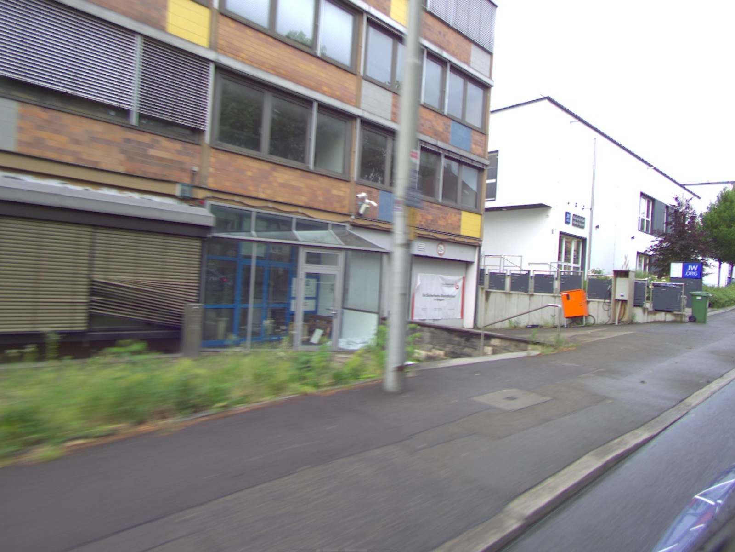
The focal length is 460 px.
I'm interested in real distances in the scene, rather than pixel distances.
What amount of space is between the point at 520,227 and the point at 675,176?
21.2 metres

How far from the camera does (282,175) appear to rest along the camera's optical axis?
1273 cm

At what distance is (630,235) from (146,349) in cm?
3127

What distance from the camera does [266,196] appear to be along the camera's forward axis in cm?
1240

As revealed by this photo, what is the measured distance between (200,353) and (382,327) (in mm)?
4962

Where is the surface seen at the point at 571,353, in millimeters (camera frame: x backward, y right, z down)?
(-8226, 3577, 1307)

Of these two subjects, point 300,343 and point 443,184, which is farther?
point 443,184

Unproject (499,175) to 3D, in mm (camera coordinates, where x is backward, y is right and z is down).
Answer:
(-24927, 7089, -5210)

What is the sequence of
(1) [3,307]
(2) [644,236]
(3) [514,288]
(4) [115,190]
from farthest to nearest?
(2) [644,236] → (3) [514,288] → (4) [115,190] → (1) [3,307]

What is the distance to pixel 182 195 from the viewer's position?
10831 millimetres

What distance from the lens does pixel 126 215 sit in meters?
9.39

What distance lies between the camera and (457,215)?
1832 centimetres

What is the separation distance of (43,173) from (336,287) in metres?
7.14

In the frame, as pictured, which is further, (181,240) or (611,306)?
(611,306)

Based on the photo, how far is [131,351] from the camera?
10.2 meters

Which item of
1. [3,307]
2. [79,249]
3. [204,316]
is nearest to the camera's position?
[3,307]

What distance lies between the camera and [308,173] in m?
13.3

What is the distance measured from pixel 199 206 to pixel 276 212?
218 centimetres

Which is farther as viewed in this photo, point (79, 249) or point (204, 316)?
point (204, 316)

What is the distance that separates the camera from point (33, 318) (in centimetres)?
841

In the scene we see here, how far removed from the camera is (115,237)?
934cm

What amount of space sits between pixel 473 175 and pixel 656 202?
76.5 ft

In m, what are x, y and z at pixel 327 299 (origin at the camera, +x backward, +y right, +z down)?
(-15.03, -1.33, 0.74)
